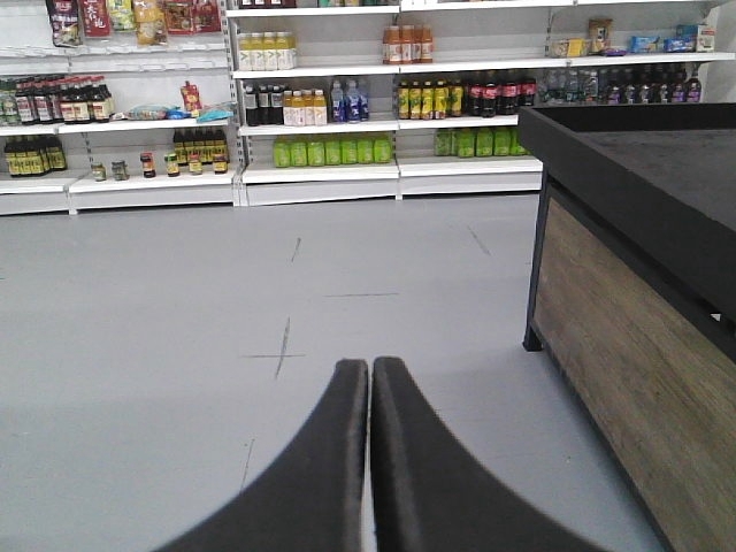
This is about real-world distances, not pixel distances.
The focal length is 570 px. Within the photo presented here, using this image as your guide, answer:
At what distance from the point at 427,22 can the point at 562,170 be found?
88.32 inches

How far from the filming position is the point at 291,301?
2133mm

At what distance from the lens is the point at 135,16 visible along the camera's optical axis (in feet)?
10.20

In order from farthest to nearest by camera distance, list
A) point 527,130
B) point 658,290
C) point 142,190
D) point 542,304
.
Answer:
point 142,190 → point 542,304 → point 527,130 → point 658,290

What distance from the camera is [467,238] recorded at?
2.67 m

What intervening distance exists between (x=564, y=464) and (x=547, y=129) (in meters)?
0.79

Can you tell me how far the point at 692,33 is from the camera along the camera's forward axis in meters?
3.16

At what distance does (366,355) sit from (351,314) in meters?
0.28

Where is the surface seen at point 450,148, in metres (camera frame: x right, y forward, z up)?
(0.517, 3.435, 0.665)

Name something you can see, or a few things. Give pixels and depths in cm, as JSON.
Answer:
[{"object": "stand", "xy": [644, 346], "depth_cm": 107.8}]

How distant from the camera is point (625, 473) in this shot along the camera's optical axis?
1164mm

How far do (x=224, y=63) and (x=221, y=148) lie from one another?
478 mm

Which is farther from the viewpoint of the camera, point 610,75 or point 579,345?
point 610,75

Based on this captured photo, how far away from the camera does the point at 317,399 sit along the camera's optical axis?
1.60 m

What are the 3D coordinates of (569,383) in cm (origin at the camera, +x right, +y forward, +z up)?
(52.0, 145.0, -31.6)

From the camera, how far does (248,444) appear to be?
4.724 feet

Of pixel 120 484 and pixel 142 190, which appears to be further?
pixel 142 190

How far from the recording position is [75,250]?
2671 mm
